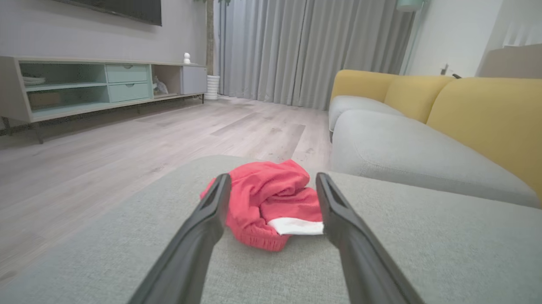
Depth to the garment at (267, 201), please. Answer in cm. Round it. The range from the camera to the garment at (267, 201) is 26 centimetres.
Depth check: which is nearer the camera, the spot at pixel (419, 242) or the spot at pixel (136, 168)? Of the two, the spot at pixel (419, 242) and the spot at pixel (136, 168), the one nearest the camera is the spot at pixel (419, 242).
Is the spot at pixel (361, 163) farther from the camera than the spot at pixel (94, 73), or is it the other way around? Of the two, the spot at pixel (361, 163) and the spot at pixel (94, 73), the farther is the spot at pixel (94, 73).
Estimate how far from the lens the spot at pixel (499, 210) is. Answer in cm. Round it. The spot at pixel (499, 210) sits 35 centimetres from the camera.
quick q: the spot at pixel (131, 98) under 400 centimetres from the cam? Yep
